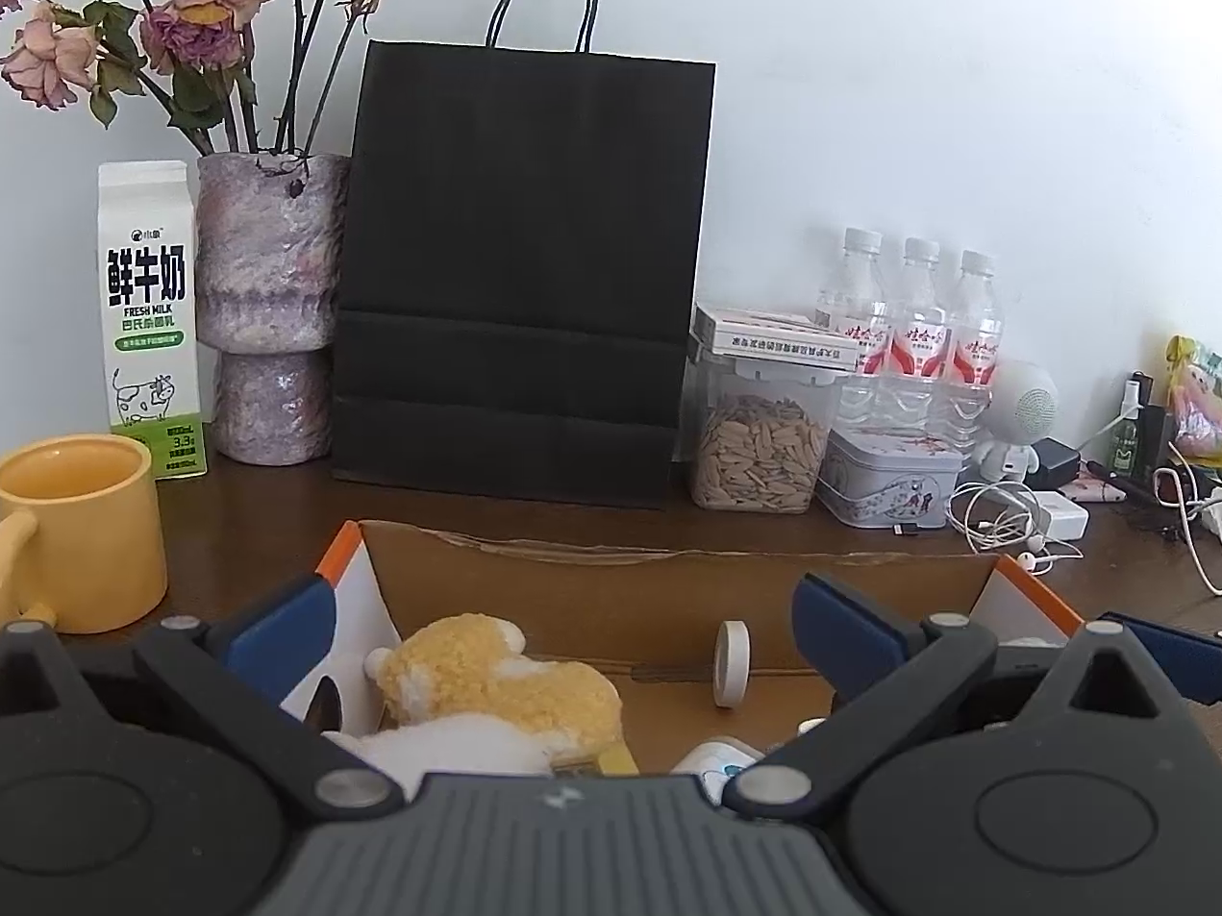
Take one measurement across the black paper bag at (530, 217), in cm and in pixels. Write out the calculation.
Real size ~ 24.7 cm
Edges: (349, 199), (697, 235)
Size in pixels = sqrt((697 - 349)**2 + (235 - 199)**2) = 350 px
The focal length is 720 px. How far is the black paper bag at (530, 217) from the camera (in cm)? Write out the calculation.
Depth = focal length * real size / size in pixels = 720 * 24.7 / 350 = 50.8 cm
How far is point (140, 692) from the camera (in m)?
0.077
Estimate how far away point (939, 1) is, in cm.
53.7
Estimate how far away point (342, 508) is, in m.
0.480
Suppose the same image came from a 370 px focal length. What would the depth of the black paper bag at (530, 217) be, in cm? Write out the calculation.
Depth = focal length * real size / size in pixels = 370 * 24.7 / 350 = 26.1 cm
